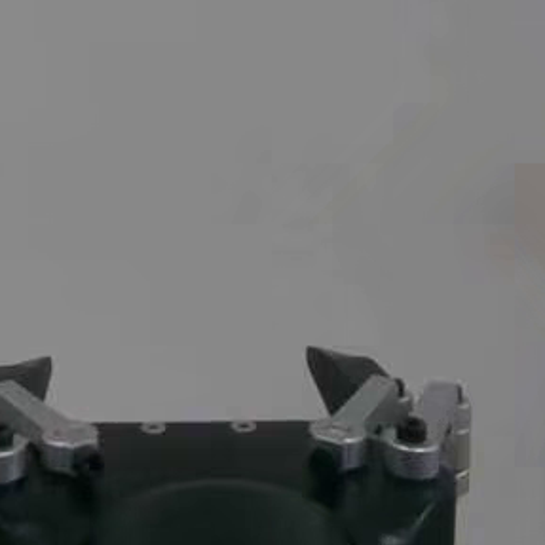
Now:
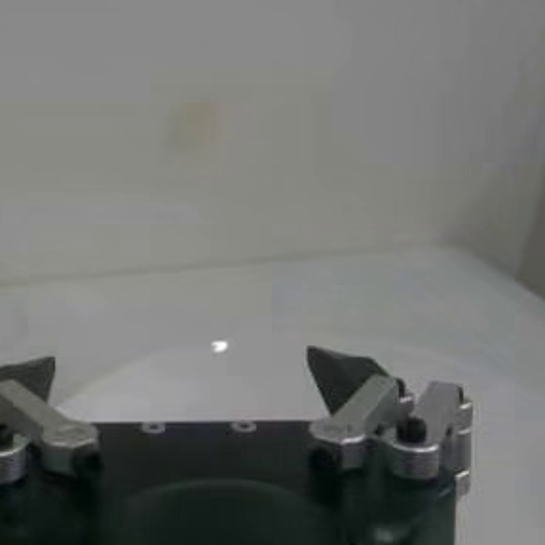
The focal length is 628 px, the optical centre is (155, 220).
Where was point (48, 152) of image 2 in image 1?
[132, 415]
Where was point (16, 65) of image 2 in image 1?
[110, 320]
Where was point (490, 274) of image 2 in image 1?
out of view
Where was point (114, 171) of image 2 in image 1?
hidden
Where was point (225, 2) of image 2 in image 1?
[357, 288]
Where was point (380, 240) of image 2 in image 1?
out of view
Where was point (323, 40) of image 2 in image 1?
[481, 348]
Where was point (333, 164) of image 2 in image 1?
[480, 496]
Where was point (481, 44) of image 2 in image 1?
out of view
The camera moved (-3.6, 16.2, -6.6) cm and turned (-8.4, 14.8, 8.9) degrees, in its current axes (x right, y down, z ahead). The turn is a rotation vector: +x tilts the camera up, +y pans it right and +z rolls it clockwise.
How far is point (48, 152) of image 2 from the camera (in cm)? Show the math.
Same point in image 1: (132, 415)
Lens distortion: small
With the camera's turn undone = (132, 415) rotated by (8.4, -14.8, -8.9) degrees = (-7, 337)
Disparity in y = 337 − 152 = 185 px
Pixels from centre = 337 − 220 = 117 px
Depth = (focal length × move down − pixels from centre × move ahead) / disparity = (628 × 16.2 − 117 × (-6.6)) / 185 = (10173.6 − (-772.2)) / 185 = 10945.8 / 185 = 59.2 cm
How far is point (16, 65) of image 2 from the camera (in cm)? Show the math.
Same point in image 1: (110, 320)
Lens distortion: small
With the camera's turn undone = (110, 320) rotated by (8.4, -14.8, -8.9) degrees = (-48, 249)
Disparity in y = 249 − 65 = 184 px
Pixels from centre = 249 − 220 = 29 px
Depth = (focal length × move down − pixels from centre × move ahead) / disparity = (628 × 16.2 − 29 × (-6.6)) / 184 = (10173.6 − (-191.4)) / 184 = 10365 / 184 = 56.3 cm
